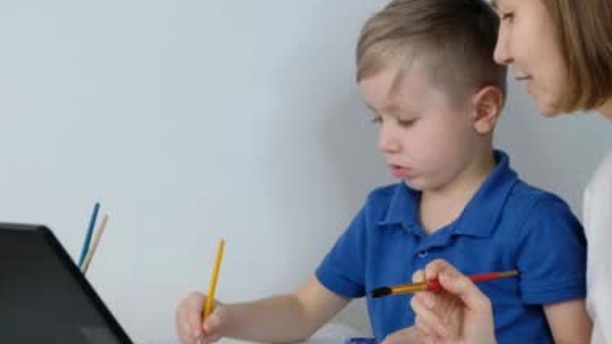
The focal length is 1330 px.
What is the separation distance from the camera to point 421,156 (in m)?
1.65

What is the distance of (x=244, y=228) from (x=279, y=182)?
0.27 feet

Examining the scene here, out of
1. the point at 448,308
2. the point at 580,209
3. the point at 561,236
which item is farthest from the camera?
the point at 580,209

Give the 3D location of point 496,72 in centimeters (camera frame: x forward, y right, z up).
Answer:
(175, 25, 13)

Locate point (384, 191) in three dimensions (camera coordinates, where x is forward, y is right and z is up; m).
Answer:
(1.79, 0.11, -0.03)

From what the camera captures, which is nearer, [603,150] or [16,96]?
[16,96]

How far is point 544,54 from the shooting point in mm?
1293

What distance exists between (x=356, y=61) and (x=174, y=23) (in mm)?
265

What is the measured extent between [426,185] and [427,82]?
0.44ft

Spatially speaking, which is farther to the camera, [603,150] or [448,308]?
[603,150]

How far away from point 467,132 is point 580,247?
210 millimetres

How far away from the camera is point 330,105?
1873 mm

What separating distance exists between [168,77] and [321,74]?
242 mm

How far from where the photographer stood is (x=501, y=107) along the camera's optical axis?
1.71m

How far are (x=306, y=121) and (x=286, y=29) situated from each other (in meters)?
0.13

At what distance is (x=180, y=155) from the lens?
1740 mm

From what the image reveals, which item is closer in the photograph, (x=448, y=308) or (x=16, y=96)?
(x=448, y=308)

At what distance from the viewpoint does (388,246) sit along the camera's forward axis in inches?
68.9

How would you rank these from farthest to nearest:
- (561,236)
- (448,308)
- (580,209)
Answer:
(580,209), (561,236), (448,308)

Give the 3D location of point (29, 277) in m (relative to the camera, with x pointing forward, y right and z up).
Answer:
(0.82, -0.17, -0.07)

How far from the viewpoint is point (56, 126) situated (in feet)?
5.36

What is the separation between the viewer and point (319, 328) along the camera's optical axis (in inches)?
70.6

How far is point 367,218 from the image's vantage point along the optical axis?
177 cm
